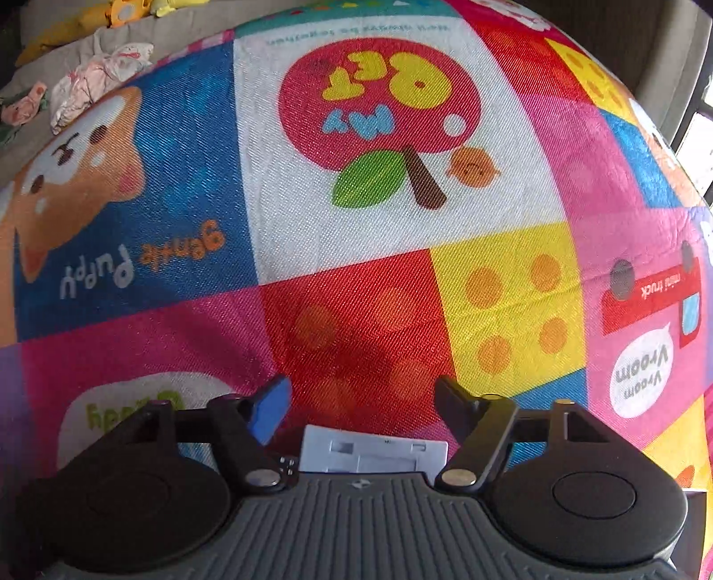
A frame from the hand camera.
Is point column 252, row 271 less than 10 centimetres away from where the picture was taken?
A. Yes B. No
B
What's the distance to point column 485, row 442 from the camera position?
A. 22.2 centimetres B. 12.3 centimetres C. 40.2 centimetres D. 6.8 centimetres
D
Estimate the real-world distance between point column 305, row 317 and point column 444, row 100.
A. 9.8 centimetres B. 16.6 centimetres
B
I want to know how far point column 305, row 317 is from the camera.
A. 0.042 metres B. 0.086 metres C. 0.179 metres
C
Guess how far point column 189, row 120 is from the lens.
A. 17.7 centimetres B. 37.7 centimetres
A
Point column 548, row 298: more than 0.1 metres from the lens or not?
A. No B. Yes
B
